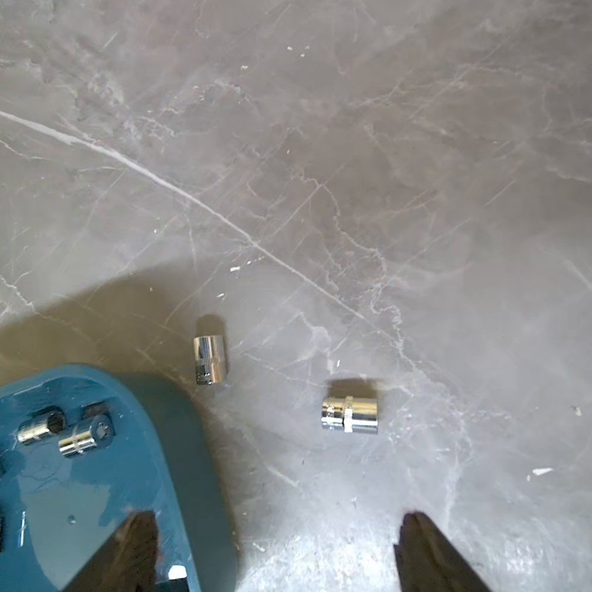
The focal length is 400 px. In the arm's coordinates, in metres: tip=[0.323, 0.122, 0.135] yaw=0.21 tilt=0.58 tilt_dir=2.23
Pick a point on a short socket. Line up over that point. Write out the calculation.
Short socket: pixel (349, 415)
Where the gripper would land: (328, 423)
Error right in the image ≈ 0.011 m
Error up in the image ≈ 0.005 m
Image right, in the arm's axes = (cos(yaw), sin(yaw)) = (cos(0.21), sin(0.21)) = (0.978, 0.208)
Image up, in the arm's axes = (-sin(yaw), cos(yaw)) = (-0.208, 0.978)
Move = error right × image right + error up × image up = 0.011 × (0.978, 0.208) + 0.005 × (-0.208, 0.978) = (0.010, 0.007) m
Goal = tip + move = (0.323, 0.122) + (0.010, 0.007) = (0.333, 0.129) m
Distance to move = √(0.010² + 0.007²) = 0.012 m
Already lined up (within 0.02 m)? 0.012 < 0.02, so yes
